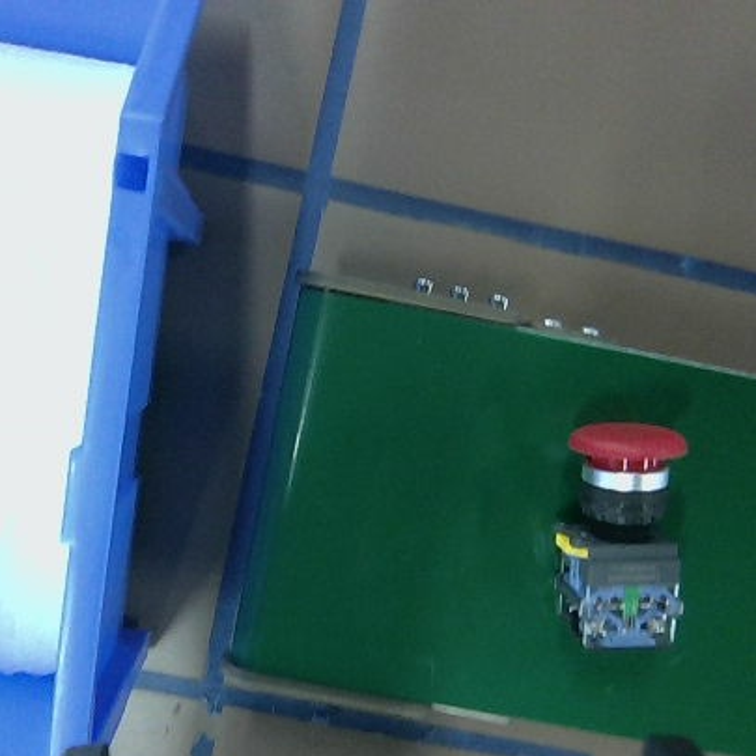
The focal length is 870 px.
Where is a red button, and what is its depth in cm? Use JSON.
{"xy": [615, 447], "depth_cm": 30.7}
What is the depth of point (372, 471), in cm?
31.9
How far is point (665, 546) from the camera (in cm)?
31.3
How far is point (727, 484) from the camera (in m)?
0.324
